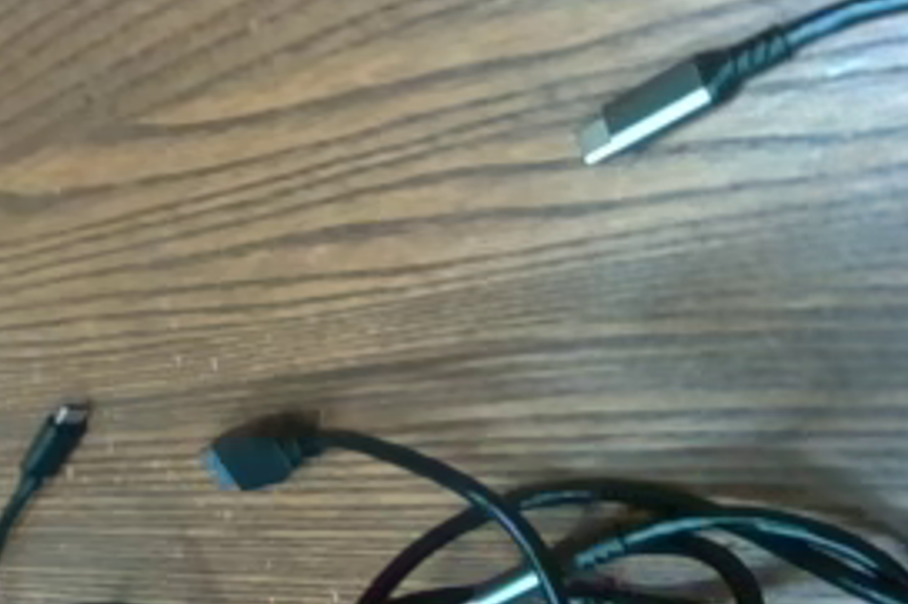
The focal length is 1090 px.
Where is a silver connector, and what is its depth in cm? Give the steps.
Position in the image: (672, 98)
Edge pixels: (579, 146), (706, 79)
Size in pixels = √((706 − 579)² + (146 − 79)²) = 144 px
True size ≈ 2.8 cm
Depth = focal length × true size / size in pixels = 1090 × 2.8 / 144 = 21.2 cm
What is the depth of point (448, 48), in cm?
23.7
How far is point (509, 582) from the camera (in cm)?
23.6
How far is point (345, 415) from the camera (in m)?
0.275
